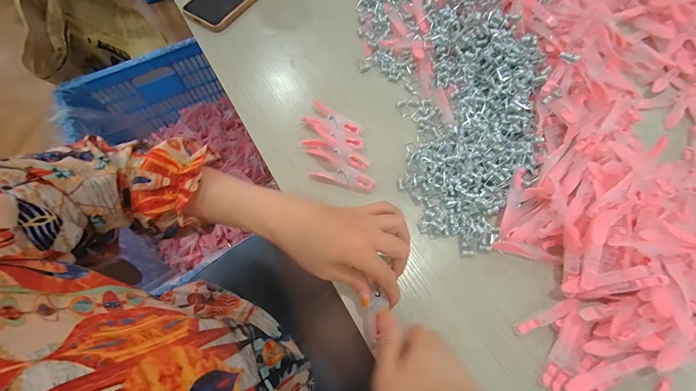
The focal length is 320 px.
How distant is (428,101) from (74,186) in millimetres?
394

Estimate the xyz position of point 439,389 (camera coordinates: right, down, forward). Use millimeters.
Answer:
(68, 145, 236)

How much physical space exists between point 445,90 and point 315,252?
0.293 m

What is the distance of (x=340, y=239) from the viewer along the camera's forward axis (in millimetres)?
290

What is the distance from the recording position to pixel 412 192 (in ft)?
1.244

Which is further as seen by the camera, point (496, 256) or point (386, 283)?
point (496, 256)

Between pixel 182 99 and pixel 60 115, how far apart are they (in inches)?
12.78

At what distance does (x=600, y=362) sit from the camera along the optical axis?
0.305 metres

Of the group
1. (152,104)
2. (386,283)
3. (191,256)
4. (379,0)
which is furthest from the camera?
(152,104)

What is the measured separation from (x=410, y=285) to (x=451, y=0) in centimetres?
41.6

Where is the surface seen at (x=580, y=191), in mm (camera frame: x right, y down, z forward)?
(255, -4, 346)

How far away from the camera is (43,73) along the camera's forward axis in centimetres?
82.2

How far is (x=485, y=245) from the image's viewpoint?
0.351 metres

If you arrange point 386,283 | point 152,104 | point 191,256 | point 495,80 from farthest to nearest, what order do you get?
point 152,104
point 191,256
point 495,80
point 386,283

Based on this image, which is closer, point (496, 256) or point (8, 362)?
point (8, 362)

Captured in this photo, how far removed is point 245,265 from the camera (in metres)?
0.541

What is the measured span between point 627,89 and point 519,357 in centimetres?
37.7

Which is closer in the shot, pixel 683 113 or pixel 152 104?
pixel 683 113

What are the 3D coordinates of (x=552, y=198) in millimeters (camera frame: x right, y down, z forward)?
(223, 3, 344)

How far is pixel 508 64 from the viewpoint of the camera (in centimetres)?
41.8

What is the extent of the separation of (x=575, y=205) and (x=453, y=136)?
0.152 meters

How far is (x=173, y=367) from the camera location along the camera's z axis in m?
0.216

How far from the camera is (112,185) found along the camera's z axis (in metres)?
0.288
